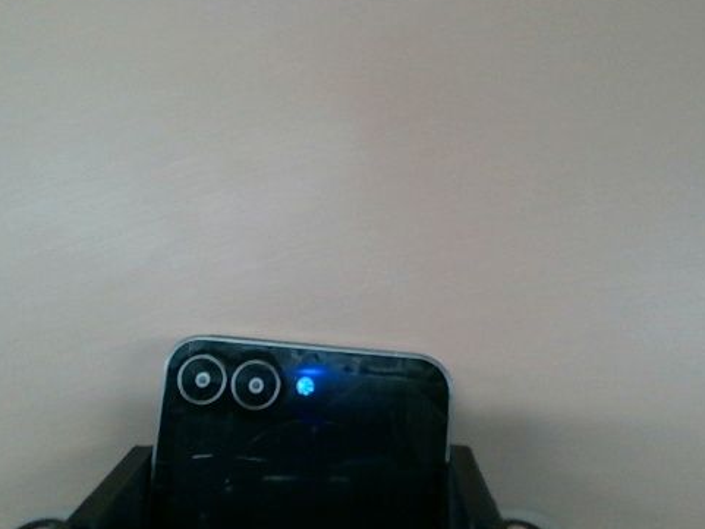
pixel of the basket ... Not found.
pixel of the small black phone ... column 299, row 457
